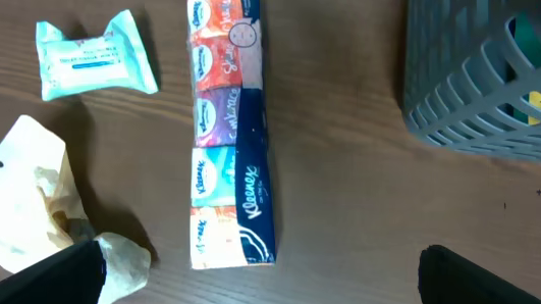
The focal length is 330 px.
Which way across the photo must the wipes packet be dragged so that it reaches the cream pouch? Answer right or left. left
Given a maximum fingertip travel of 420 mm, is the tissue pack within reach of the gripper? yes
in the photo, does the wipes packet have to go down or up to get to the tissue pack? down
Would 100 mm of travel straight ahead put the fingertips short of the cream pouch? yes
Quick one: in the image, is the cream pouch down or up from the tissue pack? down
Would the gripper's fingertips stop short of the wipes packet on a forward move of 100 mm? yes
